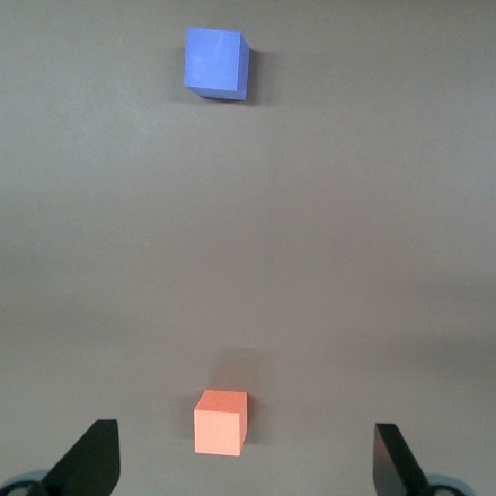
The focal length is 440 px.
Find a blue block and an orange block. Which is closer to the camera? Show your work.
Blue block: pixel (217, 53), depth ≈ 47.2 cm
Orange block: pixel (220, 414), depth ≈ 56.7 cm
Comparison: 47.2 < 56.7
Closer to the camera: blue block
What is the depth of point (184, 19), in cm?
52.1
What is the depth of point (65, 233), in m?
0.591
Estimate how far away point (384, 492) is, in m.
0.129
